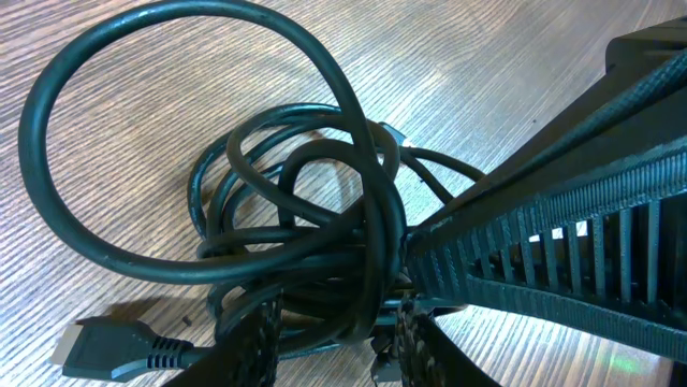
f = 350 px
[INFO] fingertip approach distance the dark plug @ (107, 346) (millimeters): 16
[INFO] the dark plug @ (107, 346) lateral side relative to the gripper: left
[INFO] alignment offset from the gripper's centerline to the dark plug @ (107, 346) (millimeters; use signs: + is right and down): (-84, 32)
